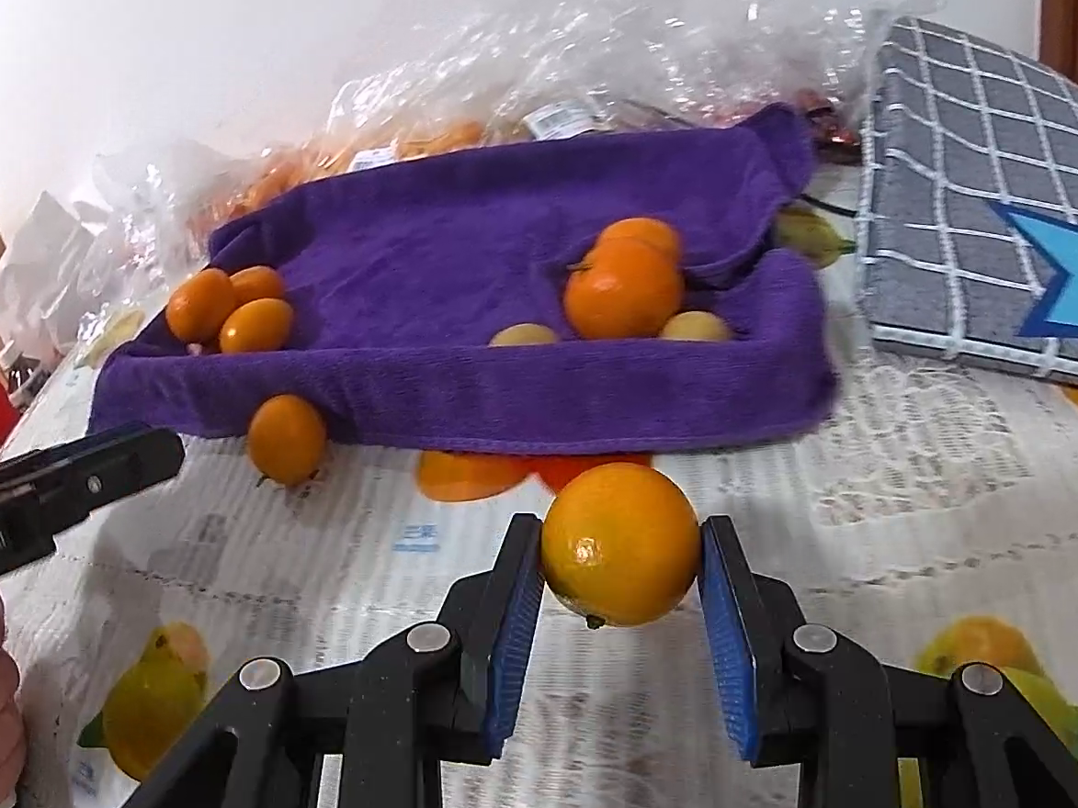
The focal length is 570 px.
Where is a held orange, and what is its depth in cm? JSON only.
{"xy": [620, 544], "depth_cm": 10.4}
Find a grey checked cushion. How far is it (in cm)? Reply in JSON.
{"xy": [1061, 231], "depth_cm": 21.1}
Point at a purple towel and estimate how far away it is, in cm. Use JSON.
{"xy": [464, 277], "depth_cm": 27.3}
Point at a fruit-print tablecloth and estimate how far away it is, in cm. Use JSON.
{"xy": [933, 525], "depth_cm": 14.4}
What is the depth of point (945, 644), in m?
0.117
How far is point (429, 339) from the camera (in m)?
0.238
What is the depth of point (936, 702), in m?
0.063
